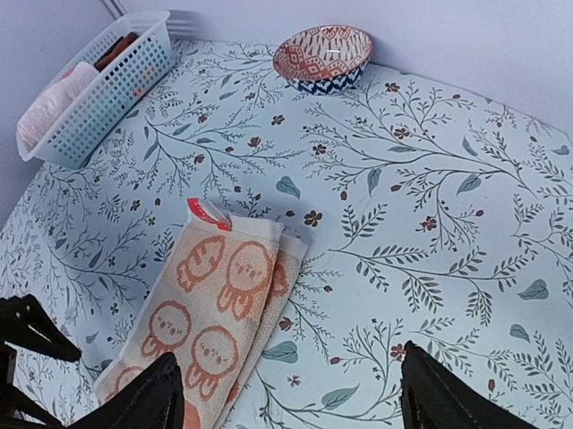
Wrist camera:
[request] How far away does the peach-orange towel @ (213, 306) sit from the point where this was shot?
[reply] approximately 26 centimeters
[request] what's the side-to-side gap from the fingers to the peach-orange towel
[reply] 7 centimeters to the left
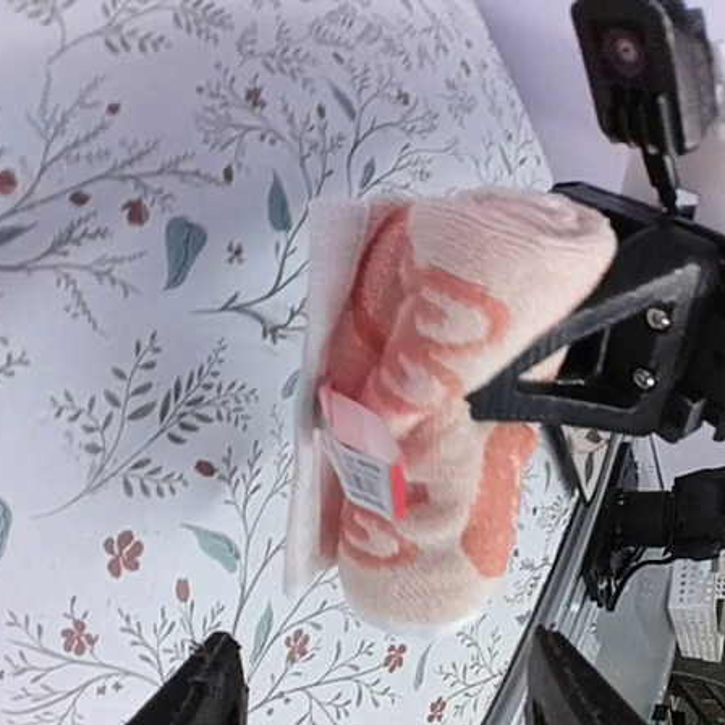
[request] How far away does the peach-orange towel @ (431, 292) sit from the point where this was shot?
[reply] approximately 12 centimeters
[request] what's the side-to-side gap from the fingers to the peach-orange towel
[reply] 1 centimeter to the right
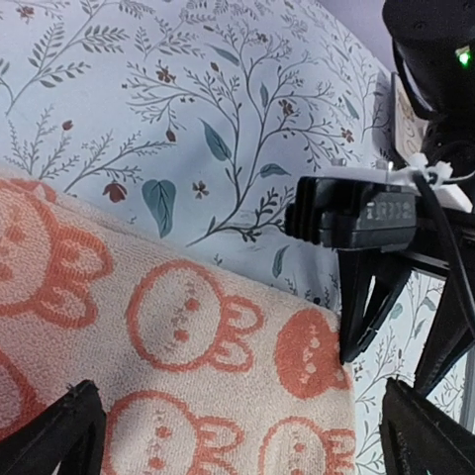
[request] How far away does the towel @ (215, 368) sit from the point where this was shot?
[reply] approximately 15 centimeters
